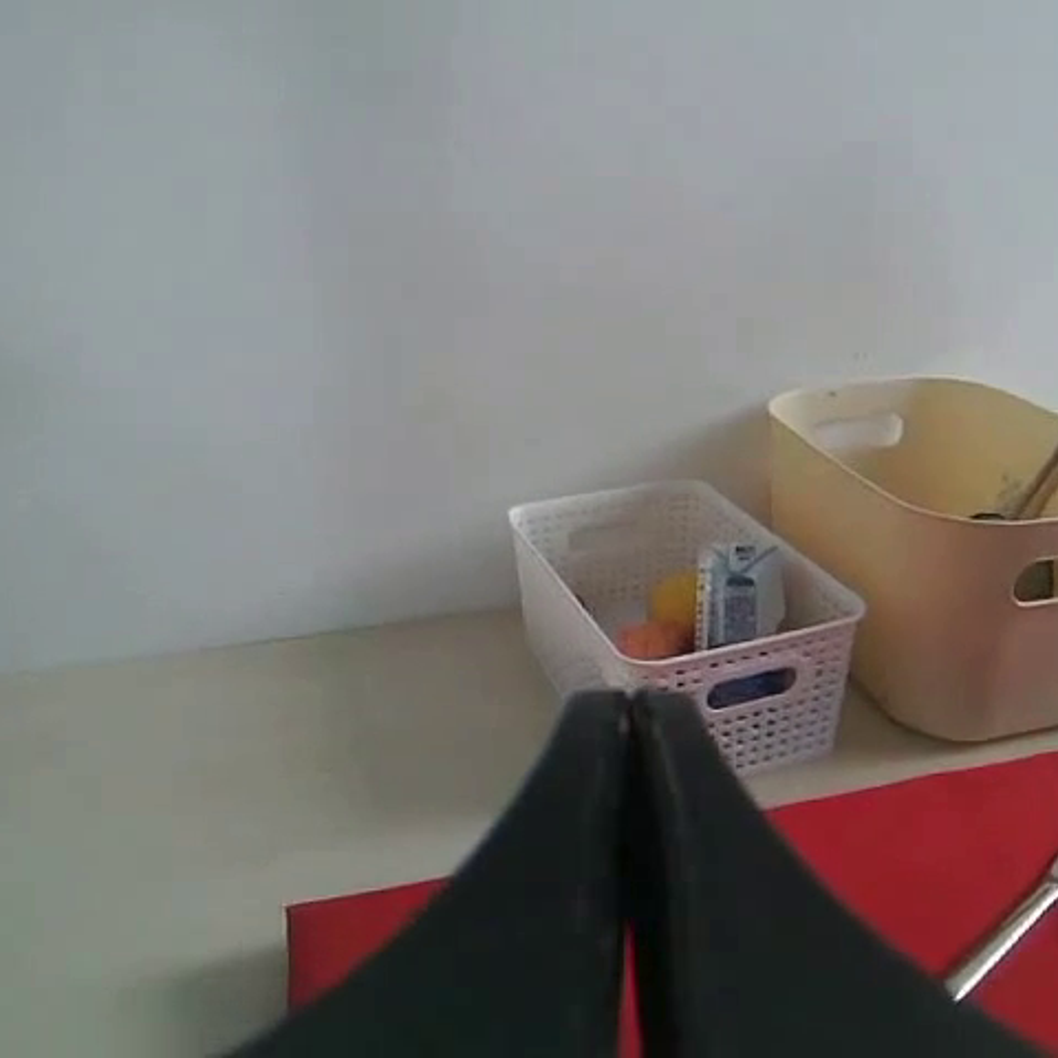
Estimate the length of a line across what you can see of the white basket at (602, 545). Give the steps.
True size ≈ 21.8 cm
Opposite edges: (515, 539), (845, 681)
Apparent size = √((845 − 515)² + (681 − 539)²) = 359 px
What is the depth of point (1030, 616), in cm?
57.9
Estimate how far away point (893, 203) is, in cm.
72.9
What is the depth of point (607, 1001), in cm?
6.6
